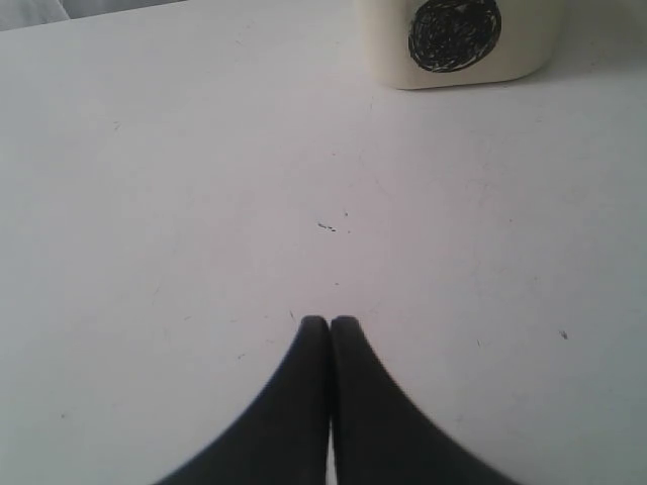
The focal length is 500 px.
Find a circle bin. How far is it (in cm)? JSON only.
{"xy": [455, 40], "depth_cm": 36.0}
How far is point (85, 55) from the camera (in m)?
0.584
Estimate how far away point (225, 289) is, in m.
0.294
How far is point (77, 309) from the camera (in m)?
0.302
